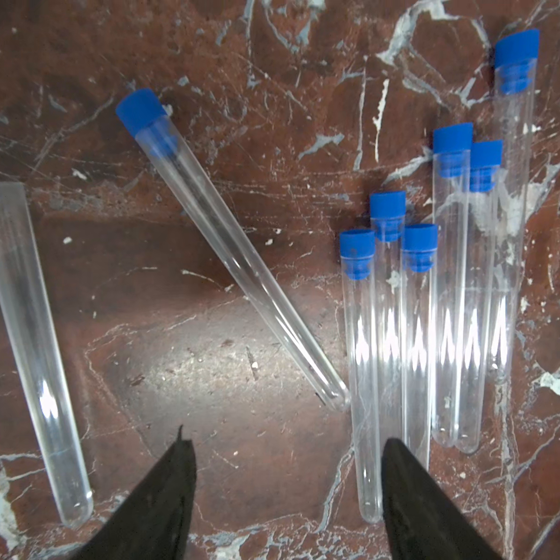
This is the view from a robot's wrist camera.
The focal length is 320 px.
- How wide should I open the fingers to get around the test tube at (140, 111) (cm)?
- 1.5 centimetres
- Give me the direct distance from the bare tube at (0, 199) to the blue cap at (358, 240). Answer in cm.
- 14.2 centimetres
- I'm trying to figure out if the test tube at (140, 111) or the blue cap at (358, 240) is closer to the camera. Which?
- The test tube
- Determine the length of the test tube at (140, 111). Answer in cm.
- 16.4 centimetres
